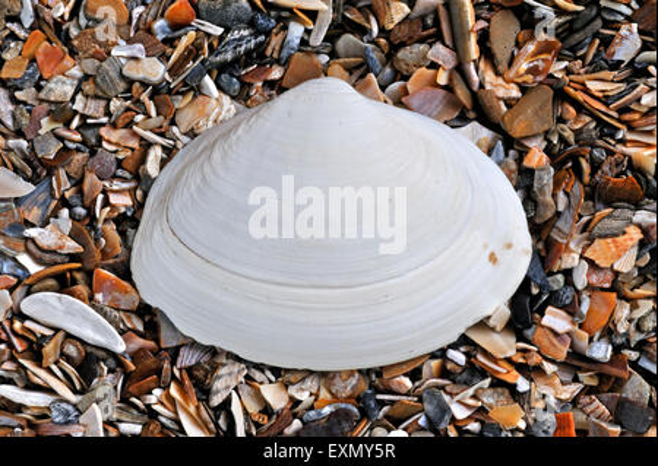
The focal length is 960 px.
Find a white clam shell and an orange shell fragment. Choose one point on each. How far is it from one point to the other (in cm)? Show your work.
White clam shell: at (339, 270), depth ≈ 11.7 cm
Orange shell fragment: at (613, 247), depth ≈ 12.5 cm
Gap across the image ≈ 3.6 cm
Depth gap = 12.5 - 11.7 = 0.8 cm
Total distance = √(gap across the image² + depth gap²) = √(3.6² + 0.8²) = 3.7 cm
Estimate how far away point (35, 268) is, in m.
0.12
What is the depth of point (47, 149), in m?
0.13
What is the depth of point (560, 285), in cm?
12.5
